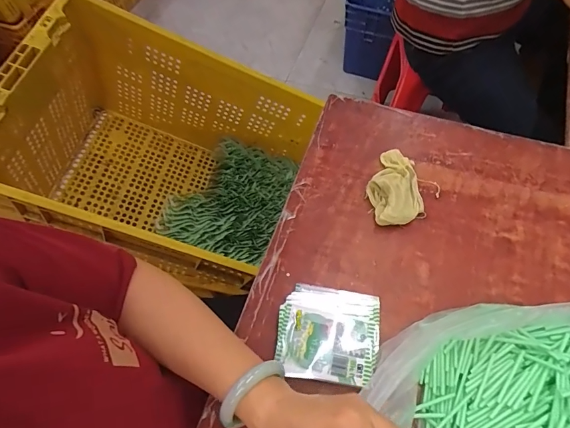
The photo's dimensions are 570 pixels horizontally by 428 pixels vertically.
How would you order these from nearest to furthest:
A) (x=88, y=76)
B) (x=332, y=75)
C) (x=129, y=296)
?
(x=129, y=296)
(x=88, y=76)
(x=332, y=75)

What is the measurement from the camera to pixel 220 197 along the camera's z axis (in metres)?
0.85

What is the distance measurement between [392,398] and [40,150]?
715 mm

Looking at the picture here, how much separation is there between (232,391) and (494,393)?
0.26 meters

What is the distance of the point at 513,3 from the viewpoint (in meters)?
0.78

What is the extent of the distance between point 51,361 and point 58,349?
1.5 centimetres

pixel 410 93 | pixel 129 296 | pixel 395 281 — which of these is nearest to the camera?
pixel 129 296

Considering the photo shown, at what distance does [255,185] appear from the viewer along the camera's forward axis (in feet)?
2.88

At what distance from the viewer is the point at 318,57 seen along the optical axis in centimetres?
156.0

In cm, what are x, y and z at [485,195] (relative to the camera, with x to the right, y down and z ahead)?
(27.2, -2.6, 49.9)

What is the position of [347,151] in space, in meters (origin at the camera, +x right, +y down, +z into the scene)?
(0.091, -0.092, 0.540)

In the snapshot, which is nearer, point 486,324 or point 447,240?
point 486,324

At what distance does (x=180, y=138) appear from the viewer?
94.0cm

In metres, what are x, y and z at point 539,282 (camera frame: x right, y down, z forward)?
(0.306, 0.082, 0.443)

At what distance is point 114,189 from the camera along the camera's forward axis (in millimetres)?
844

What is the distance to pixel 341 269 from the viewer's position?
0.46 meters

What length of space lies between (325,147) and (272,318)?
259 mm

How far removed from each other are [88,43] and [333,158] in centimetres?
56.1

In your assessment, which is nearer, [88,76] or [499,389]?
[499,389]

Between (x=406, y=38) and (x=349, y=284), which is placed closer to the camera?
(x=349, y=284)

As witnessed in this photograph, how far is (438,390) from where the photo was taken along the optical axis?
1.240ft

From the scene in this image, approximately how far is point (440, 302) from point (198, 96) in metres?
0.63

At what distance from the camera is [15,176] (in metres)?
0.63
